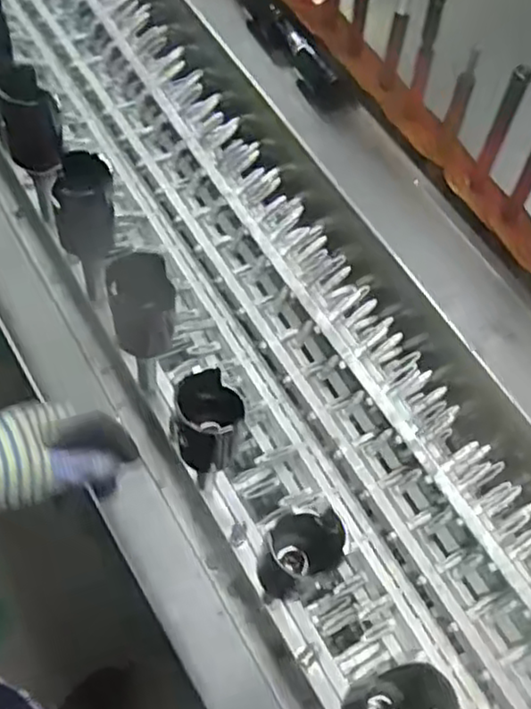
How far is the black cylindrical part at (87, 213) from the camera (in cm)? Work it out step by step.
Edges: (79, 150), (85, 263)
Real span ~ 8.0 cm
Apparent span = sqrt((85 - 79)**2 + (263 - 150)**2) = 113 px
Focal length ~ 700 px
Distance = focal length * real span / apparent span = 700 * 8.0 / 113 = 49.6 cm
